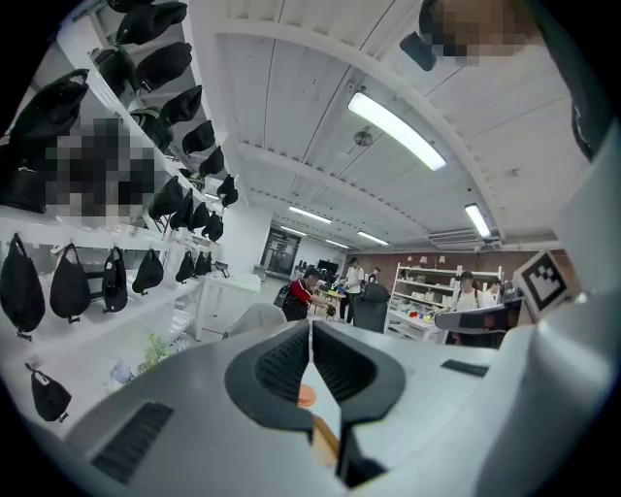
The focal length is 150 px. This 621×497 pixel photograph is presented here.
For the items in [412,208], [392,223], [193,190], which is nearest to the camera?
[193,190]

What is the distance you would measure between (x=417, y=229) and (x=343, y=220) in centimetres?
229.5

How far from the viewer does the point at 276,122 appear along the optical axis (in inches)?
66.43

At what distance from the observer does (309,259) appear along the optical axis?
17.165ft

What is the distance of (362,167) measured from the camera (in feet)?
7.162

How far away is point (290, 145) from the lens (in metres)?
2.101

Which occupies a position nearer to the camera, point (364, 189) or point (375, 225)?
point (364, 189)

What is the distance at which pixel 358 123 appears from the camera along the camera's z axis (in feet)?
4.651

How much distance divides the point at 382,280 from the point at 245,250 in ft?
16.294

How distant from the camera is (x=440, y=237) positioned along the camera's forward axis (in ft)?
10.187

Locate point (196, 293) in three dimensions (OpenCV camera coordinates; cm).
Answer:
(-134.8, 54.4, 145.2)

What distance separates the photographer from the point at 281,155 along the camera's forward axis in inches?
94.07

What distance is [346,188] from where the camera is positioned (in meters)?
2.760

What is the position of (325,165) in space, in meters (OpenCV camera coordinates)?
(0.288, -1.493, 2.427)

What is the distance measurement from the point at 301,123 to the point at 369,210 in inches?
102.52

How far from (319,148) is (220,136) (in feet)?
4.933

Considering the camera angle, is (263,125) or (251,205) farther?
(251,205)
